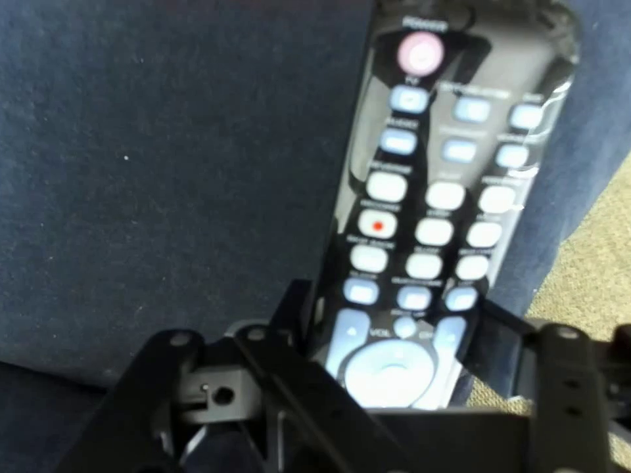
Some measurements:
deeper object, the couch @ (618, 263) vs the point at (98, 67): The couch @ (618, 263).
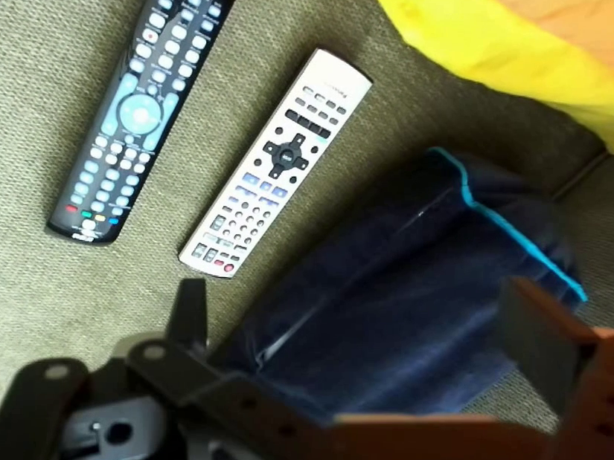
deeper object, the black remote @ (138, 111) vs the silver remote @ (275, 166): The silver remote.
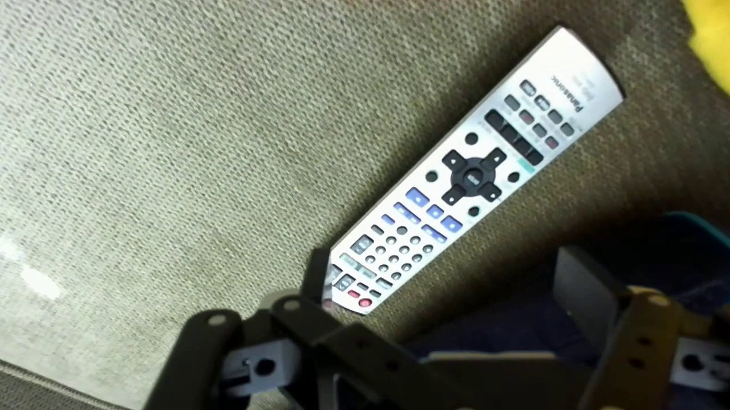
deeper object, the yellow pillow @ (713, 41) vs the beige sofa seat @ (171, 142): The beige sofa seat.
